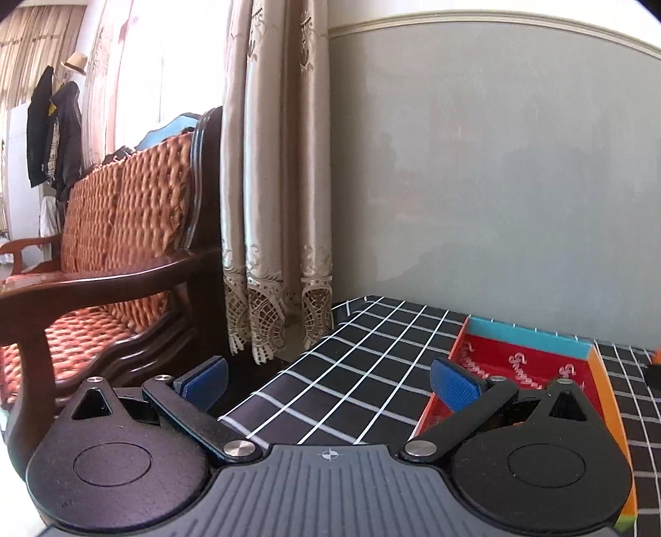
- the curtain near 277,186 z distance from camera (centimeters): 51
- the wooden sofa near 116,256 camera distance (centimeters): 78
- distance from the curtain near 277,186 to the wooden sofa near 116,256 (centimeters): 64
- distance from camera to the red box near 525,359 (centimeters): 30
